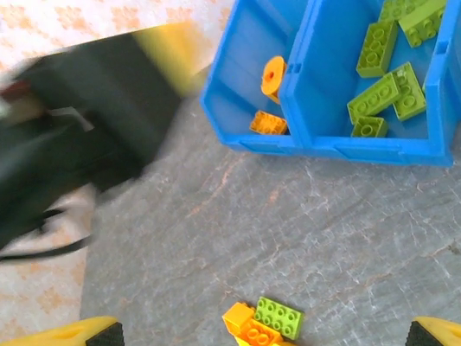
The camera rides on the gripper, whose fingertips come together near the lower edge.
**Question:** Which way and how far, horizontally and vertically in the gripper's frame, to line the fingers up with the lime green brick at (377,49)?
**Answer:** Right 13.8 cm and up 6.3 cm.

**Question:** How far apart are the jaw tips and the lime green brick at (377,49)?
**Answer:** 40.8 cm.

